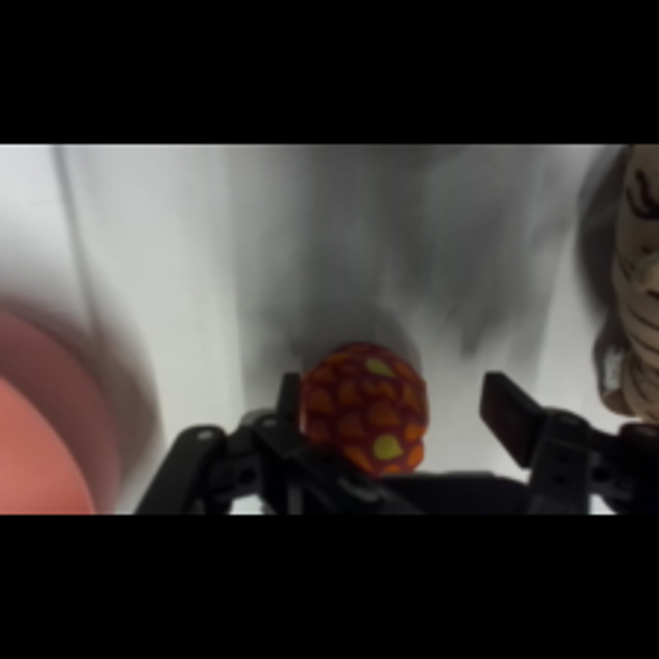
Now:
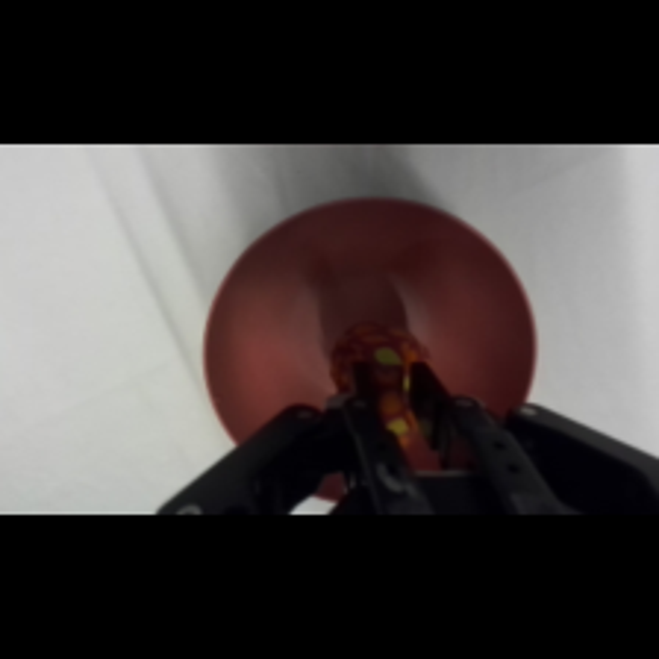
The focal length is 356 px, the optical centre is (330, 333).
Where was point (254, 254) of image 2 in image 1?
out of view
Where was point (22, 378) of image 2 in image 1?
out of view
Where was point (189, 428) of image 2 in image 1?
out of view
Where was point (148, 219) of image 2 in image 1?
out of view
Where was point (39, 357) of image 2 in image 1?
out of view
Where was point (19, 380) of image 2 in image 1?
out of view
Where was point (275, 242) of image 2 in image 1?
out of view
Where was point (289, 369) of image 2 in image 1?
out of view
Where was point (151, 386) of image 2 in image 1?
out of view
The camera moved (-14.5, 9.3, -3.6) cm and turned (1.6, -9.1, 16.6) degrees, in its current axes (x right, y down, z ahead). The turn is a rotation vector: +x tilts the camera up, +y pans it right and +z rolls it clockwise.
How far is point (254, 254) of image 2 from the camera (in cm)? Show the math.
Same point in image 1: out of view, so can't triangulate
Estimated depth ≈ 18.3 cm
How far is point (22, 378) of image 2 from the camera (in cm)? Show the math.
Same point in image 1: out of view, so can't triangulate
Estimated depth ≈ 26.2 cm
